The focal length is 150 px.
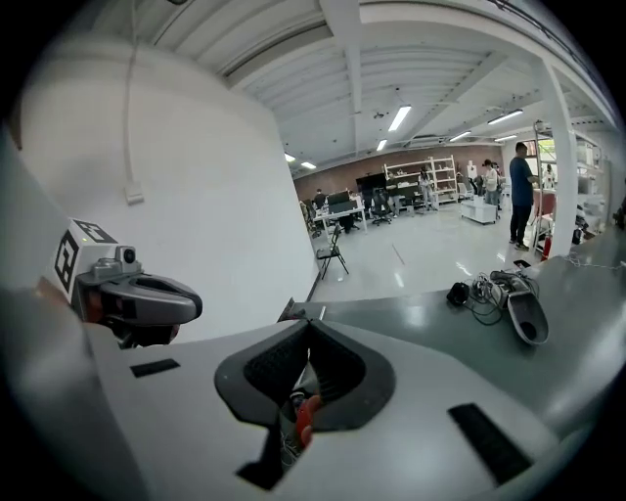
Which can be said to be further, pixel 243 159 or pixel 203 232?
pixel 243 159

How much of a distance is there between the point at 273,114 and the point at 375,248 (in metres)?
3.144

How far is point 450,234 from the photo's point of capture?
2591 millimetres

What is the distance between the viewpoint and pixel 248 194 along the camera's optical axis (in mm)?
1219

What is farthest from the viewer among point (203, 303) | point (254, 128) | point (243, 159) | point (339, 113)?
point (339, 113)

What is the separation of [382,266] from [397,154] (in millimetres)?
4390

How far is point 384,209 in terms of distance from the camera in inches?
176.98

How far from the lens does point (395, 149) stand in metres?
4.177

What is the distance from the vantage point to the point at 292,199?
206.4 centimetres

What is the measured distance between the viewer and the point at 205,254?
0.782 metres

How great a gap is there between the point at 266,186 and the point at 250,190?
284 mm

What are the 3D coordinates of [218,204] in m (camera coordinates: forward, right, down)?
(0.908, -0.660, -0.302)

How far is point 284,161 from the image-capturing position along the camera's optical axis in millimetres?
1966

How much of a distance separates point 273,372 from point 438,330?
1291 millimetres

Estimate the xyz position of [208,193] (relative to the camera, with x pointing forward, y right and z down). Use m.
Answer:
(0.834, -0.696, -0.367)

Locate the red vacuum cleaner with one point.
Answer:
(306, 415)

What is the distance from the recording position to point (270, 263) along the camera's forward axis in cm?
138.3

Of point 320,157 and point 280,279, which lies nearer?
point 280,279
